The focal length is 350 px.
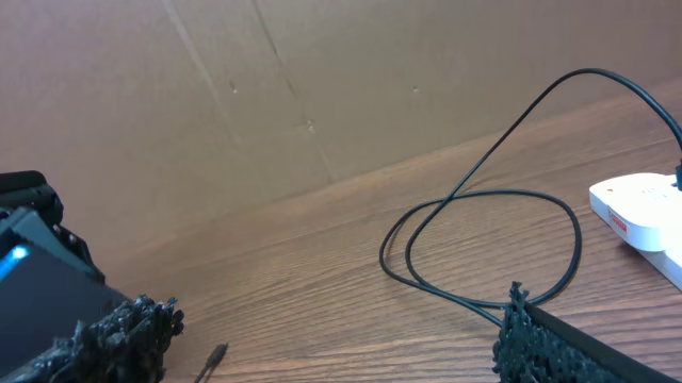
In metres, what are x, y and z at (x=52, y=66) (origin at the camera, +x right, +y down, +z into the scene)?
(-0.528, -0.229, 0.634)

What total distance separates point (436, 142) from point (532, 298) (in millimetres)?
364

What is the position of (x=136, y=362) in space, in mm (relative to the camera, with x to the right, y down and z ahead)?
(-48, 41, 81)

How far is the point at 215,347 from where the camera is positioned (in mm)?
387

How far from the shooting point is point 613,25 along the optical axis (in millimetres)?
495

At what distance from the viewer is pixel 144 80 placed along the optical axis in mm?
624

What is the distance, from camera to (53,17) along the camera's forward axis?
23.41 inches

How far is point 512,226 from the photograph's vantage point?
37.0cm

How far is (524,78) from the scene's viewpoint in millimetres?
541

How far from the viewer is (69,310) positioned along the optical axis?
0.27m

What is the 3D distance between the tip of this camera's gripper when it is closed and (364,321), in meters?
0.26

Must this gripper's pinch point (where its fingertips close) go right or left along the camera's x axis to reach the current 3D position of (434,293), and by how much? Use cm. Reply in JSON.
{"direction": "right", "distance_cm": 9.2}

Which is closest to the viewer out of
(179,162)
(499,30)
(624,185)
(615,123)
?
(624,185)

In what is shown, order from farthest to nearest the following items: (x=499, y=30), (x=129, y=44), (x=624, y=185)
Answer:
(x=129, y=44) → (x=499, y=30) → (x=624, y=185)

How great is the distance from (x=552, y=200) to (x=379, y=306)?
8.83 inches

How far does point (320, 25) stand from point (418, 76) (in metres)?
0.18

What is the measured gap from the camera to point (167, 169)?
700mm

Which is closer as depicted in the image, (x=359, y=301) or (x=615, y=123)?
(x=359, y=301)

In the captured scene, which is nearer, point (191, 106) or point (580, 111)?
point (580, 111)

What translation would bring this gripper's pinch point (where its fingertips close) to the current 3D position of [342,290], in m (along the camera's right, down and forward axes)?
(0.005, 0.079, 0.293)

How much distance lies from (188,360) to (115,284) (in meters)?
0.36

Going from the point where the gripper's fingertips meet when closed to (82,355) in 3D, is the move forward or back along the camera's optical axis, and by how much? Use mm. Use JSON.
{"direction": "back", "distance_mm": 32}

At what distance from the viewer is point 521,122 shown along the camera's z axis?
0.57 m

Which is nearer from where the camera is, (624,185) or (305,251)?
(624,185)

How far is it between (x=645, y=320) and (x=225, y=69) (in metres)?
0.62

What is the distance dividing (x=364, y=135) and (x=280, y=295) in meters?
0.32

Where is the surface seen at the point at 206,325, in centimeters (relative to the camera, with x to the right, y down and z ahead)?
(-16.5, 17.0, 43.2)
